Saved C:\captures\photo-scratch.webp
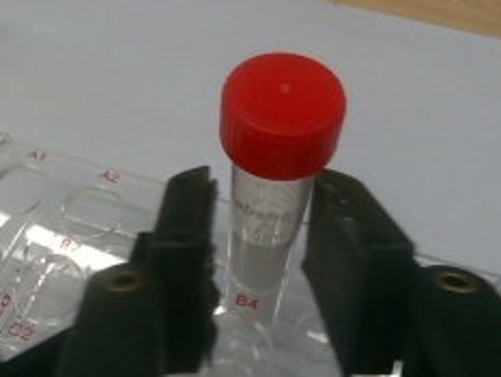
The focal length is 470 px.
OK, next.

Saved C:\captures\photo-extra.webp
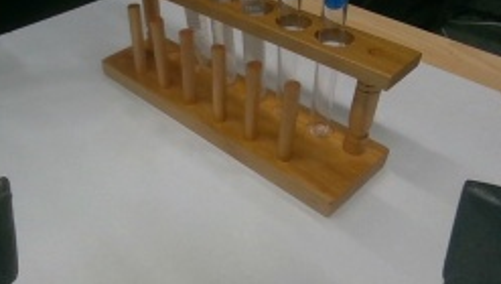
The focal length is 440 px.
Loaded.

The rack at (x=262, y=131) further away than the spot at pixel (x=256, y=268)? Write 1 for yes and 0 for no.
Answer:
1
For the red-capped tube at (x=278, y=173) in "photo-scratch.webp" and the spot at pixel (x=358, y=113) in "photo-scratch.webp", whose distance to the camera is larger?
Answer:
It's the spot at pixel (x=358, y=113) in "photo-scratch.webp".
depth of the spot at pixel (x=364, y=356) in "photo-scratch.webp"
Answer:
Roughly 8.0 cm.
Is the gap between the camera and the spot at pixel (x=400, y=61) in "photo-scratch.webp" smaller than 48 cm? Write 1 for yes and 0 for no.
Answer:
1
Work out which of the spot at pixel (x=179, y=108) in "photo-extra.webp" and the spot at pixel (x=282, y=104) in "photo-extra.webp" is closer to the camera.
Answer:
The spot at pixel (x=282, y=104) in "photo-extra.webp" sits closer.
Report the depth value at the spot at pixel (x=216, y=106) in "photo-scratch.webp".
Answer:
I'd estimate 25.3 cm.
